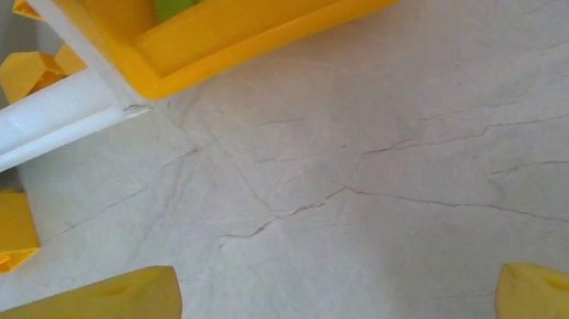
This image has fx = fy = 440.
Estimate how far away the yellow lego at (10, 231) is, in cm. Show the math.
Real size ≈ 4.7 cm
Endpoints: (10, 190), (10, 270)
Size in pixels = 270 − 190 = 80 px
Depth = focal length × real size / size in pixels = 440 × 4.7 / 80 = 25.9 cm
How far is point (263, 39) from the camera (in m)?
0.17
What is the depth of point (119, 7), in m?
0.18
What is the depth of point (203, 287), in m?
0.20
